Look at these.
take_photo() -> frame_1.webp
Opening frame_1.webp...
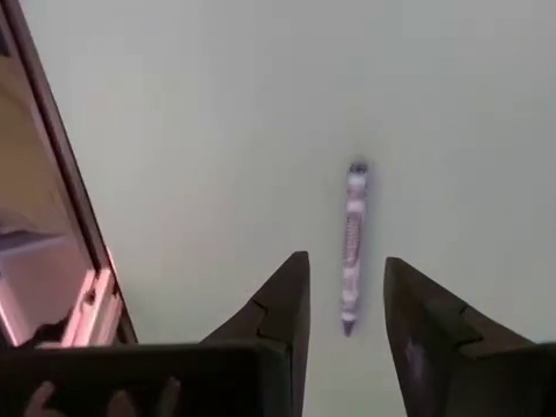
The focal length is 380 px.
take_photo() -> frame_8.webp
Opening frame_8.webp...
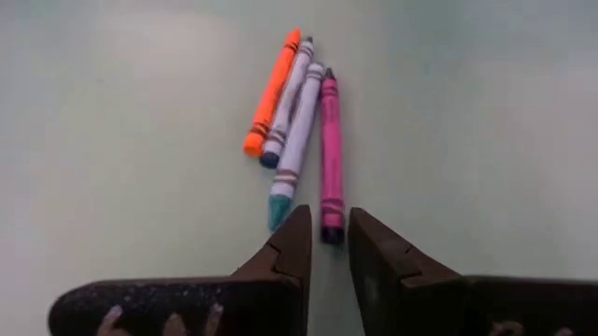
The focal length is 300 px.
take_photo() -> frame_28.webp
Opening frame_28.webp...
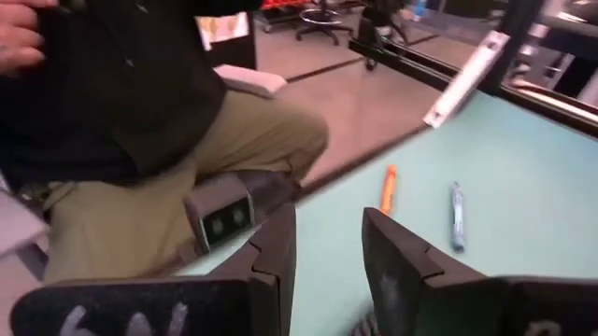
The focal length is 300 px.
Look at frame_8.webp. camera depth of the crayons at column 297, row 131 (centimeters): 12.0
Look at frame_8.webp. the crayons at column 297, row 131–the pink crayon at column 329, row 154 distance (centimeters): 1.7
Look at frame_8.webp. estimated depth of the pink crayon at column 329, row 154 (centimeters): 11.4
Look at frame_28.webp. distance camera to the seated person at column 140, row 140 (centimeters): 39.9
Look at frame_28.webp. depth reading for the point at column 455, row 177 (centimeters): 33.4
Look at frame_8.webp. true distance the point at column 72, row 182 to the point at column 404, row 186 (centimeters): 12.3
